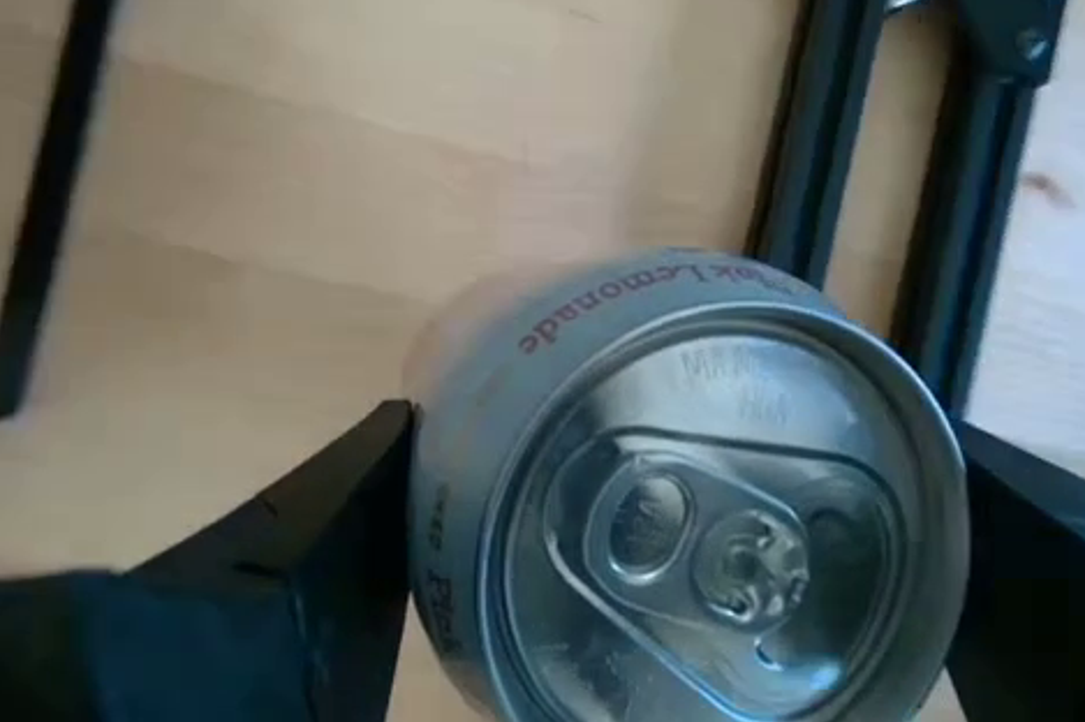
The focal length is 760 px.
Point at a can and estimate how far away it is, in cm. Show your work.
Location: (688, 505)
Edge pixels: (410, 497), (963, 497)
Apparent size = 963 - 410 = 553 px
Real size ≈ 6.2 cm
Distance from the camera = focal length × real size / apparent size = 760 × 6.2 / 553 = 8.5 cm
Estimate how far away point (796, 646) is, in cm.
8.6
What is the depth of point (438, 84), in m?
0.220
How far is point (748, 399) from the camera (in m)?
0.084
